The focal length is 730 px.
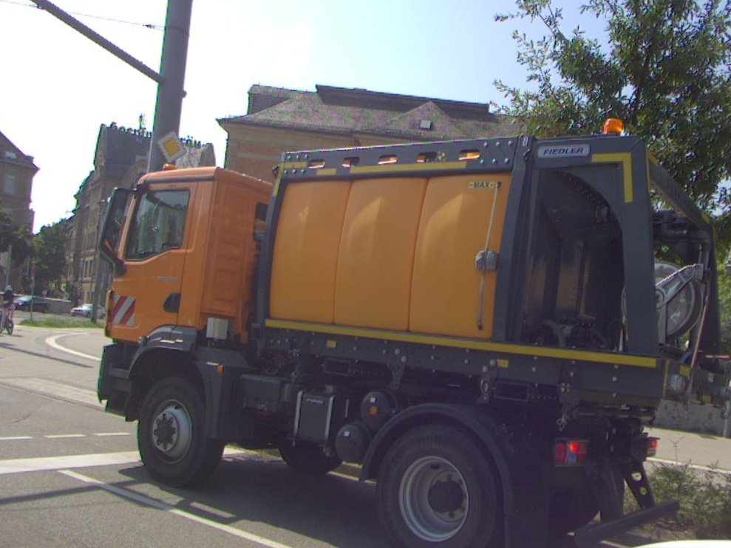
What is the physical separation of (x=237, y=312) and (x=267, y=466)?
2.22 meters

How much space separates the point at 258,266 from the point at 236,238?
1.32 feet

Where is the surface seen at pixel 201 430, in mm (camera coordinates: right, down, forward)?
(-1508, 1397, 6786)

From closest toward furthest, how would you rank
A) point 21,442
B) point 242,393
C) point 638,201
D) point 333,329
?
point 638,201 < point 333,329 < point 242,393 < point 21,442

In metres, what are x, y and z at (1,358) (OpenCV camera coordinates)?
(-8.95, 2.06, 18.78)

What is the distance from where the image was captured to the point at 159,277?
24.3 feet

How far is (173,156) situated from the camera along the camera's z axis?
42.8ft

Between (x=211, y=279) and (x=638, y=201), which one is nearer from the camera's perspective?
(x=638, y=201)

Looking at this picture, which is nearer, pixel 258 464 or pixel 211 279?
pixel 211 279

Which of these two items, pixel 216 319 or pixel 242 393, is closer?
pixel 242 393

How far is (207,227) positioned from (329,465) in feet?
9.87

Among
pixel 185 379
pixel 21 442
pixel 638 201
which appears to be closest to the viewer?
pixel 638 201

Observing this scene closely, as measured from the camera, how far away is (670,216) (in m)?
6.06

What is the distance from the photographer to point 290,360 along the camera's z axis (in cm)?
803

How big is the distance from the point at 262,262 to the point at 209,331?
3.05 ft

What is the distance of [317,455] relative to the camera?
842 cm

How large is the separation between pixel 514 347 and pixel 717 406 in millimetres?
1864

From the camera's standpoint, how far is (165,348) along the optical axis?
7.35 meters

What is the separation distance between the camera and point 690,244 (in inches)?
253

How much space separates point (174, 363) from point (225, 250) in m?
1.35

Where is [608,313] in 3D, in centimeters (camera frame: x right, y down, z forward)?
(231, 36, 677)

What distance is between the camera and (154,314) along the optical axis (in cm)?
740

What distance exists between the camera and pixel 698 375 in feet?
15.4
